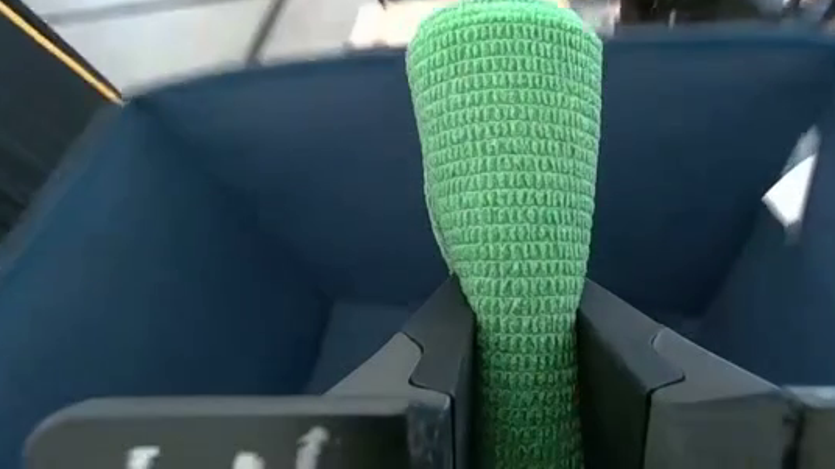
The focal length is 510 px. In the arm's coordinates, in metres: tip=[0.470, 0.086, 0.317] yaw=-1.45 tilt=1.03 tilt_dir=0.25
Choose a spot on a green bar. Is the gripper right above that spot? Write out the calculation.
Green bar: at (508, 175)
Where the gripper would land: (508, 281)
Gap right in the image ~ 0.006 m
Gap up in the image ~ -0.001 m
Image right, in the arm's axes = (cos(yaw), sin(yaw)) = (cos(-1.45), sin(-1.45)) = (0.121, -0.993)
Image up, in the arm's axes = (-sin(yaw), cos(yaw)) = (0.993, 0.121)
Move = gap right * image right + gap up * image up = 0.006 * (0.121, -0.993) + (-0.001) * (0.993, 0.121) = (0.000, -0.006) m
Target = tip + move = (0.470, 0.086) + (0.000, -0.006) = (0.470, 0.080) m
Length of the move = sqrt(0.000**2 + (-0.006)**2) = 0.006 m
Lined up (within 0.02 m)? 0.006 < 0.02, so yes
